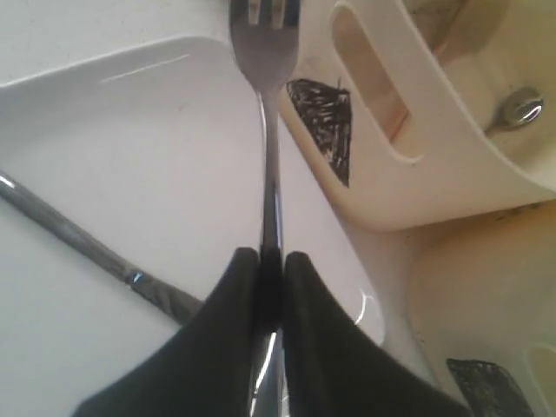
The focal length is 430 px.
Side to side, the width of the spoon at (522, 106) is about 2.6 centimetres.
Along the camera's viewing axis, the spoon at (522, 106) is 36.9 centimetres out.
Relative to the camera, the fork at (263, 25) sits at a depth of 12.6 centimetres.
